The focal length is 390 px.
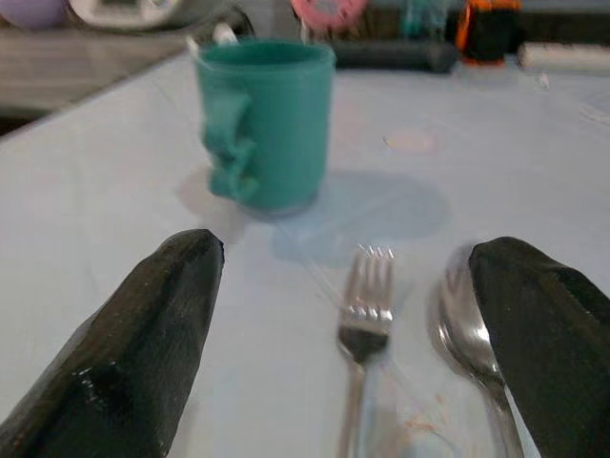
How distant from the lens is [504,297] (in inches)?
3.44

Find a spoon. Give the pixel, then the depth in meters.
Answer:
(472,329), 0.172 meters

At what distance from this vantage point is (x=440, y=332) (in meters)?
0.180

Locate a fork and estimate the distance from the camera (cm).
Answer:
[365,305], 19.3 cm

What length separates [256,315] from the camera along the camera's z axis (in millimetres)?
189

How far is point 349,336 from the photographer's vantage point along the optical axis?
0.178 meters

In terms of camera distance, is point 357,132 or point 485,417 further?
point 357,132

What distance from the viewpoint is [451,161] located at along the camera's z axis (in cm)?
32.0

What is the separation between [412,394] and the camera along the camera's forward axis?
156 millimetres

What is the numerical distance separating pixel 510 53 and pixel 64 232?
2.159 feet

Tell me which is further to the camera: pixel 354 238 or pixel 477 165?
pixel 477 165

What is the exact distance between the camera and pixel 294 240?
0.236 m

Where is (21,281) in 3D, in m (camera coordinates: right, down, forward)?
(-0.151, 0.031, 0.207)

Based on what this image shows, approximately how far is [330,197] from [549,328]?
21.1cm

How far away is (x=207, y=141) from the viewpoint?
0.199m

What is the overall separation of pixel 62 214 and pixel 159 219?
0.220ft

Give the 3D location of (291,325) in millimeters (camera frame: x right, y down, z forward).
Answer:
(-6, 48, 183)

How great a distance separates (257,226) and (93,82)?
414 millimetres

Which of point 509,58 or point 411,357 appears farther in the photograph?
point 509,58
